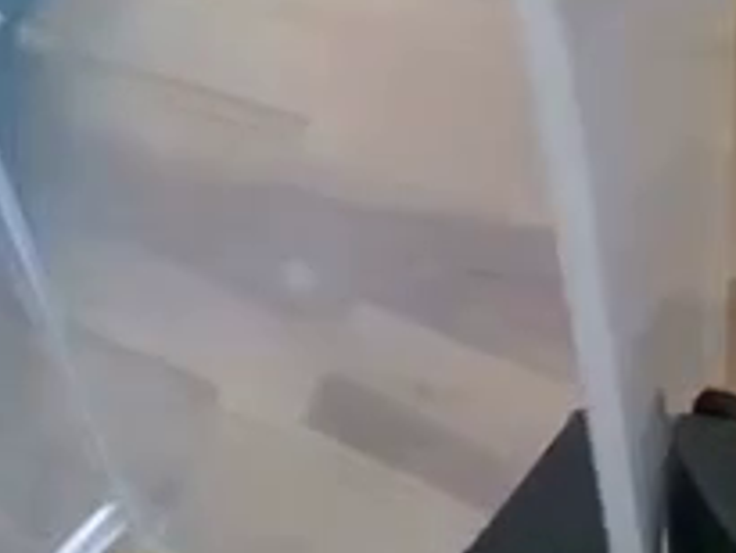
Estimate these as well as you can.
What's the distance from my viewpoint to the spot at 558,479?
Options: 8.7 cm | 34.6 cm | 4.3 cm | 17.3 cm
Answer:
8.7 cm
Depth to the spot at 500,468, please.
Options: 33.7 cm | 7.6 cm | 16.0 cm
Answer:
33.7 cm
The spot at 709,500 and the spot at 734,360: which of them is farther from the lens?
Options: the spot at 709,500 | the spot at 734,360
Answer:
the spot at 734,360
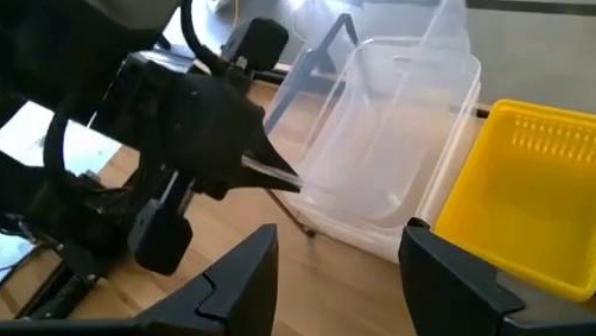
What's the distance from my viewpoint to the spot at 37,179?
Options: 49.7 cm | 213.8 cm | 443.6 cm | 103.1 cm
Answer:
49.7 cm
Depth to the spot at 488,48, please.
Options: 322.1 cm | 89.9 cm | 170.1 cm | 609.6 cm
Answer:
170.1 cm
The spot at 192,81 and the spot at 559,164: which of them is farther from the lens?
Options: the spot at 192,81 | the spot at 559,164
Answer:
the spot at 559,164
